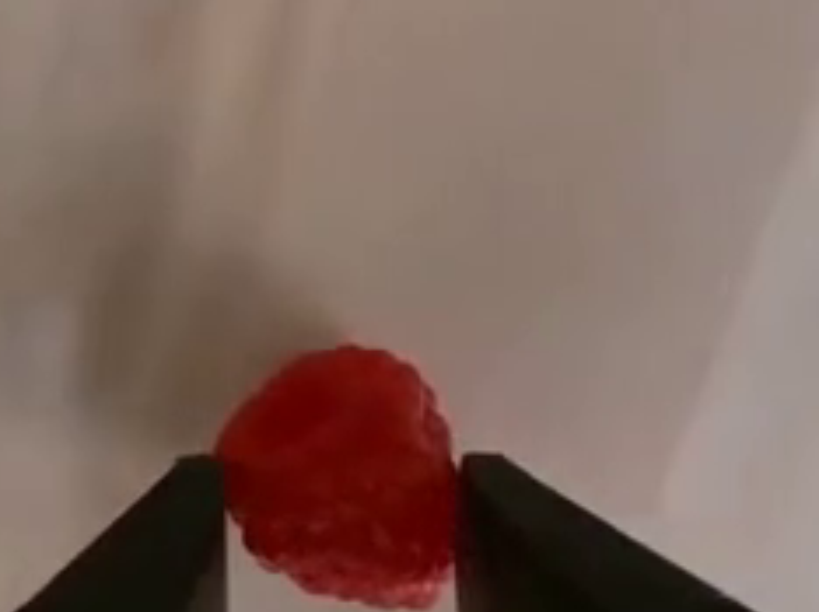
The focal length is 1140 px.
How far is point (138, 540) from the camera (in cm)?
8.5
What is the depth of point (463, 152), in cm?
11.4
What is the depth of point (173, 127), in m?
0.114
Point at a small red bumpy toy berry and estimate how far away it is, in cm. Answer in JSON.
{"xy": [337, 459], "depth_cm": 10.8}
